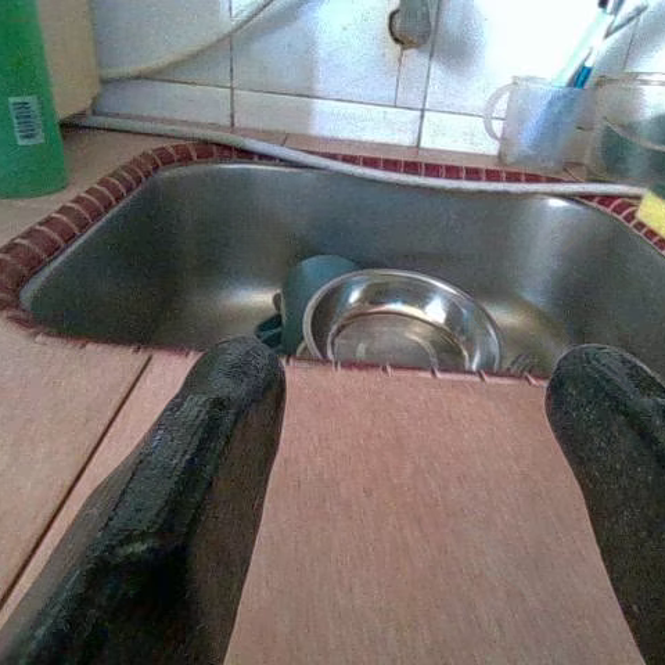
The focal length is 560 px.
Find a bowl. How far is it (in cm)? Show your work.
Pixel: (376, 317)
Edge pixels: (305, 310), (495, 326)
Size in the image = √((495 - 305)² + (326 - 310)²) = 191 px
Real size ≈ 13.9 cm
Distance from the camera = focal length · real size / size in the image = 560 · 13.9 / 191 = 40.8 cm
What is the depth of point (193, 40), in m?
0.51
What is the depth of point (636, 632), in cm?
7.5
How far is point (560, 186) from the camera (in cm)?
48.7
